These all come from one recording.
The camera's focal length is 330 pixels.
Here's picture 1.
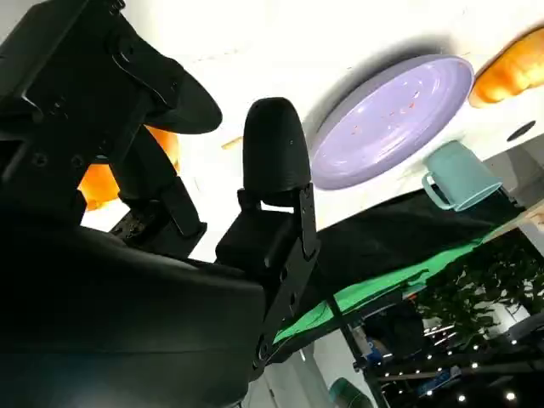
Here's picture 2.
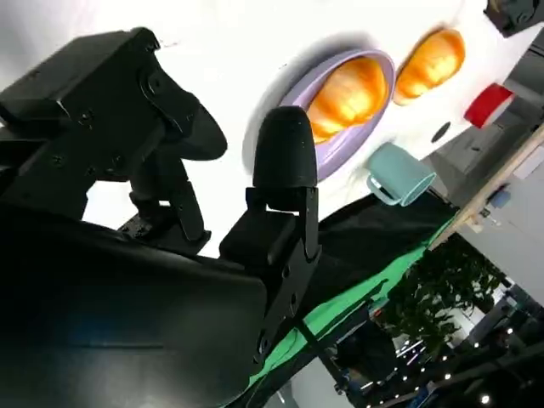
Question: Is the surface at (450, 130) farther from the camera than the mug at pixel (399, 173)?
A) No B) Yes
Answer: B) Yes

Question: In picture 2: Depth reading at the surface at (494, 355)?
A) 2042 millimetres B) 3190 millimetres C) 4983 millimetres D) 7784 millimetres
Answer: C) 4983 millimetres

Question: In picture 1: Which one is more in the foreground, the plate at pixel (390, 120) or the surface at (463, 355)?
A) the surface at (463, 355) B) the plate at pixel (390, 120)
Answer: B) the plate at pixel (390, 120)

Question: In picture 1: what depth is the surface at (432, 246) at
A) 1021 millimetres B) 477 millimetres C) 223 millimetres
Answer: A) 1021 millimetres

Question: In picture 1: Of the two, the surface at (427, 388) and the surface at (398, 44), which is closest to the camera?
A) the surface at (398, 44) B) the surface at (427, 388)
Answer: A) the surface at (398, 44)

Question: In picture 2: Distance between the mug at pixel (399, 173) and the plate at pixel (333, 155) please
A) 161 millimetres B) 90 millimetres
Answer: A) 161 millimetres

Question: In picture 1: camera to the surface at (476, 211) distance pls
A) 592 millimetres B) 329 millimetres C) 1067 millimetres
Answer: C) 1067 millimetres

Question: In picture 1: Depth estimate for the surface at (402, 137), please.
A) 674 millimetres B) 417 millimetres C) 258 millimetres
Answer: B) 417 millimetres

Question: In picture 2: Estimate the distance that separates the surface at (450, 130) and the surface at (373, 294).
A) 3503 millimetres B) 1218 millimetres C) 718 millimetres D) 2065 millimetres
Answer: C) 718 millimetres

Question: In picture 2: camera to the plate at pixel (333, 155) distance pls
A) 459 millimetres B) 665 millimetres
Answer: A) 459 millimetres

